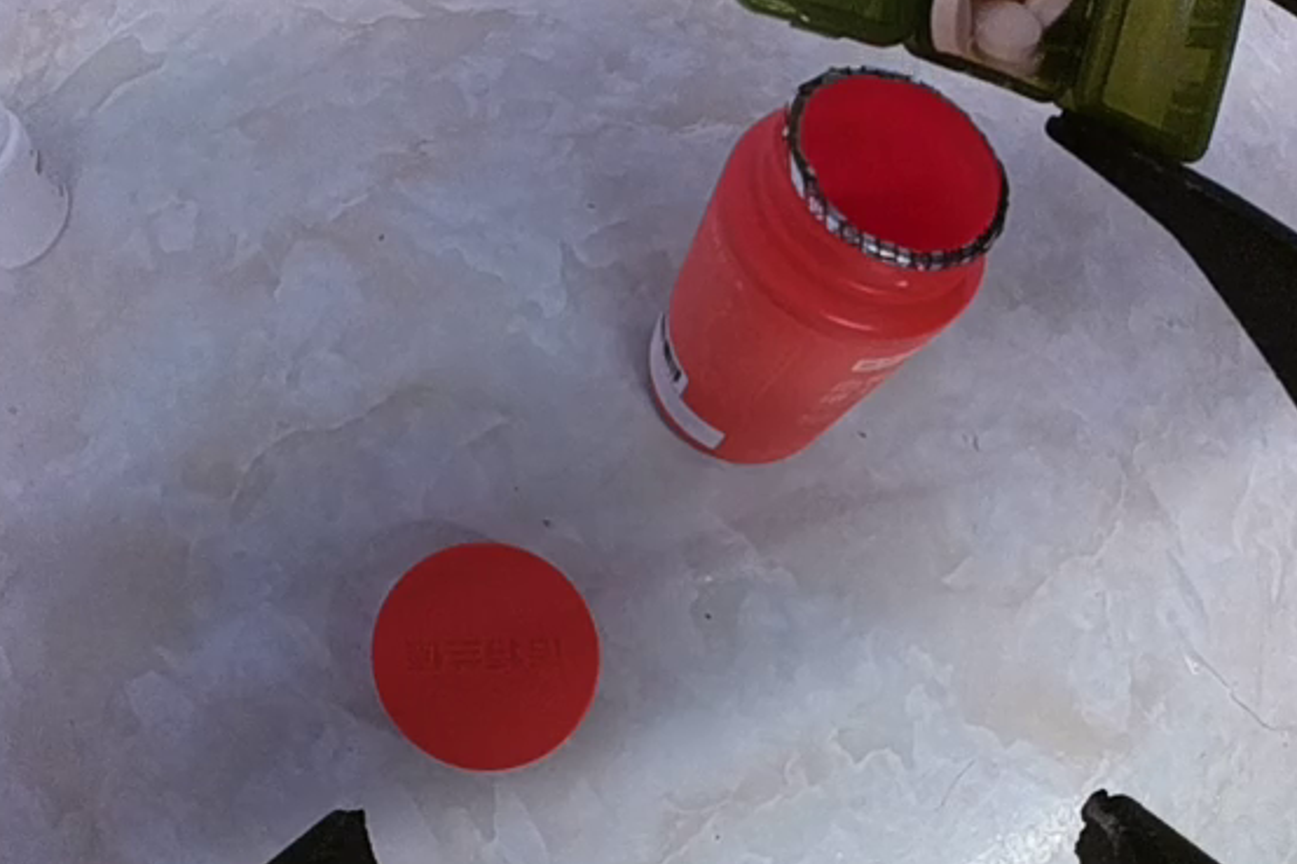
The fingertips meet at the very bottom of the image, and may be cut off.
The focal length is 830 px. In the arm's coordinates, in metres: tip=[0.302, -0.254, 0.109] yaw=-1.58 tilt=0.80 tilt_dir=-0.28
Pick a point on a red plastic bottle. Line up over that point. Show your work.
Red plastic bottle: pixel (860, 204)
Where the gripper would land: (617, 786)
Error right in the image: about 0.024 m
Error up in the image: about 0.096 m
Image right, in the arm's axes = (cos(yaw), sin(yaw)) = (cos(-1.58), sin(-1.58)) = (-0.009, -1.000)
Image up, in the arm's axes = (-sin(yaw), cos(yaw)) = (1.000, -0.009)
Move = error right * image right + error up * image up = 0.024 * (-0.009, -1.000) + 0.096 * (1.000, -0.009) = (0.096, -0.025) m
Target = tip + move = (0.302, -0.254) + (0.096, -0.025) = (0.398, -0.279) m
Length of the move = sqrt(0.096^2 + (-0.025)^2) = 0.099 m
Already lined up (within 0.02 m)? 0.099 >= 0.02, so no
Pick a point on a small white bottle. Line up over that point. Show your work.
Small white bottle: pixel (17, 204)
Where the gripper would land: (617, 786)
Error right in the image: about -0.178 m
Error up in the image: about 0.137 m
Image right, in the arm's axes = (cos(yaw), sin(yaw)) = (cos(-1.58), sin(-1.58)) = (-0.009, -1.000)
Image up, in the arm's axes = (-sin(yaw), cos(yaw)) = (1.000, -0.009)
Move = error right * image right + error up * image up = -0.178 * (-0.009, -1.000) + 0.137 * (1.000, -0.009) = (0.139, 0.177) m
Target = tip + move = (0.302, -0.254) + (0.139, 0.177) = (0.441, -0.077) m
Length of the move = sqrt(0.139^2 + 0.177^2) = 0.225 m
Already lined up (within 0.02 m)? 0.225 >= 0.02, so no
